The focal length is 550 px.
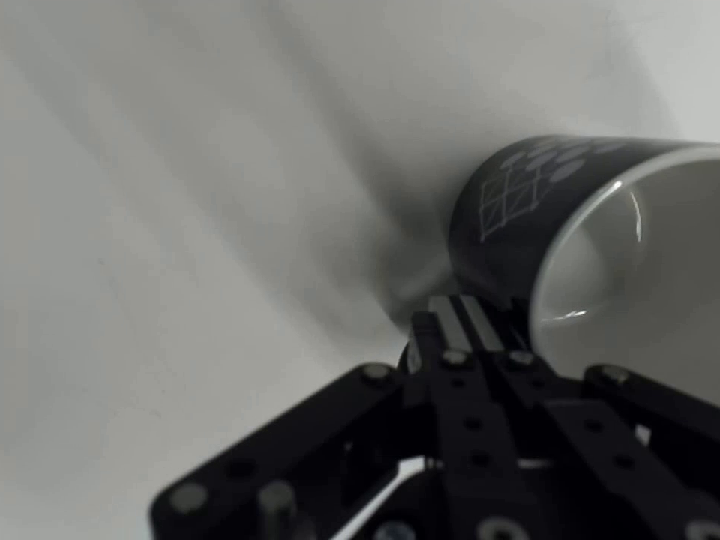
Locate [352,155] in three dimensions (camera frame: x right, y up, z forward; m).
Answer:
(-0.003, 0.046, 0.222)

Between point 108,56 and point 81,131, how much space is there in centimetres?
3.1

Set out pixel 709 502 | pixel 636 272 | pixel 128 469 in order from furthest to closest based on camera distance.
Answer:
pixel 128 469
pixel 636 272
pixel 709 502

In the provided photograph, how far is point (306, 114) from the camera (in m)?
0.218

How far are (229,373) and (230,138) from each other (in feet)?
0.334

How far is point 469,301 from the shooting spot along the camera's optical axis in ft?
0.552

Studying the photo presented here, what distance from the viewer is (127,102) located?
0.215 metres

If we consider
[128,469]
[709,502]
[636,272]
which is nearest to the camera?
[709,502]

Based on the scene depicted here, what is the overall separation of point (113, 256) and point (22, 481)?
0.391 ft

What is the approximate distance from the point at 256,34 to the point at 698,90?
175 millimetres

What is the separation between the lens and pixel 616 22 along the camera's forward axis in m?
0.212

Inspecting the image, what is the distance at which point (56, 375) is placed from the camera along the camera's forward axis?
9.53 inches

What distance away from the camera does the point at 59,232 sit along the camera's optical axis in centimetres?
22.6

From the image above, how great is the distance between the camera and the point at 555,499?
0.090 m

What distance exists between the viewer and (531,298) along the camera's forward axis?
14.9 cm

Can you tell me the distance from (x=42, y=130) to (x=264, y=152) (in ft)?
0.287

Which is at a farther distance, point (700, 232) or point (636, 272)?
point (636, 272)

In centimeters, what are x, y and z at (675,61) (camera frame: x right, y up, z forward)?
(12.3, 8.1, 21.7)

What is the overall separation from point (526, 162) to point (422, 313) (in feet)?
0.210

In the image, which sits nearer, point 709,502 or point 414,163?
point 709,502

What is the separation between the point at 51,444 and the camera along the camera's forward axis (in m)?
0.250

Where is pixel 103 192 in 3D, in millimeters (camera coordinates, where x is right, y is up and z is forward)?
(-105, 32, 223)
